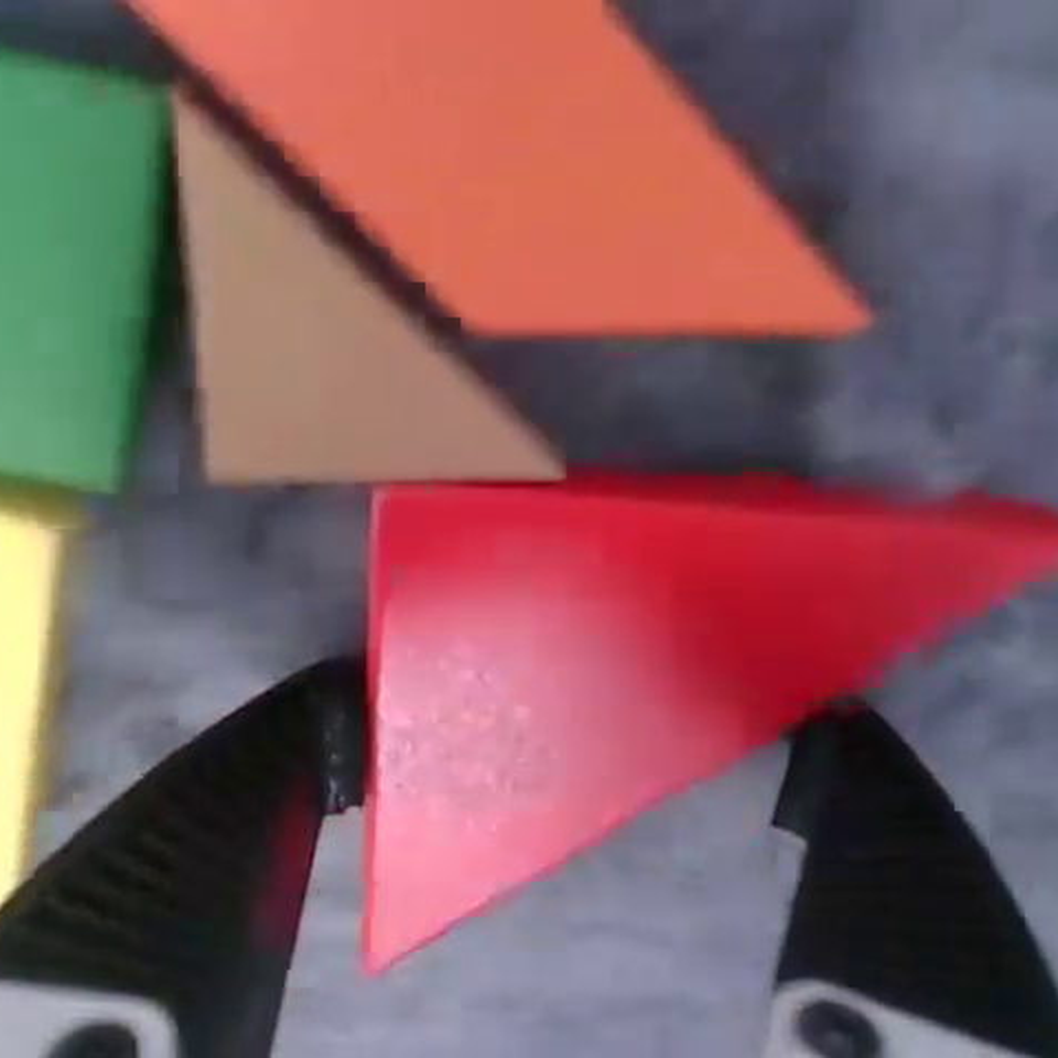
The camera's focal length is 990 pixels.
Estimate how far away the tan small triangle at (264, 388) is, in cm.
10.1
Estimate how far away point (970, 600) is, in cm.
10.8
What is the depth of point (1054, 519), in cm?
11.1
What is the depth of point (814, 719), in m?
0.12
